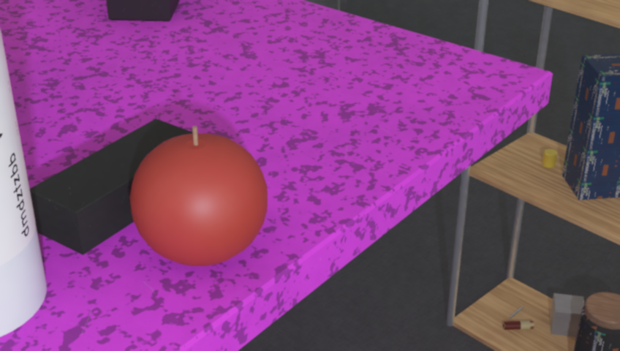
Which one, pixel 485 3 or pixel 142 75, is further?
pixel 485 3

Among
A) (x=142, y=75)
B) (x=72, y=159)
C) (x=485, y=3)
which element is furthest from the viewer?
(x=485, y=3)

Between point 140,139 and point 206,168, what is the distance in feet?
0.366

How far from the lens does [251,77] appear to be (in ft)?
2.354

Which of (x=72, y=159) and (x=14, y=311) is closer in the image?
(x=14, y=311)

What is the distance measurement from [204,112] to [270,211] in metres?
0.138

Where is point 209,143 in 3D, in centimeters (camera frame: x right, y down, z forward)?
(-5.3, -1.7, 49.1)

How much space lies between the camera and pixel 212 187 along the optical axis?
18.65 inches

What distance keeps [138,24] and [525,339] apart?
992 millimetres

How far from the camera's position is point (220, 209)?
47.4 cm

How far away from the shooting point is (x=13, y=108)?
43.8 cm

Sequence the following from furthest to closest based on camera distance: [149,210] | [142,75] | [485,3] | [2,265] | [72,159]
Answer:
[485,3] → [142,75] → [72,159] → [149,210] → [2,265]

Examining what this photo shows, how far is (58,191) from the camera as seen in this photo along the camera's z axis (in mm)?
523

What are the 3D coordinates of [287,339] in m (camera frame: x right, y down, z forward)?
(-0.037, 0.275, 1.567)

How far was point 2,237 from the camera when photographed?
442mm

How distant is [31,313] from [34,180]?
13.6cm

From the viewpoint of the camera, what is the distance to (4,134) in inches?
16.83

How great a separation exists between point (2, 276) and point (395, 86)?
0.351 meters

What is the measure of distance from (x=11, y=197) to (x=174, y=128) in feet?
0.528

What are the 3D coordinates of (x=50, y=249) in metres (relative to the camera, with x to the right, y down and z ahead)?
(-0.145, 0.042, 0.526)

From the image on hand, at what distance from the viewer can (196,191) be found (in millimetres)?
472

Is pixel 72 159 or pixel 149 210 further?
pixel 72 159

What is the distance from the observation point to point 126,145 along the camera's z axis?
0.567 meters
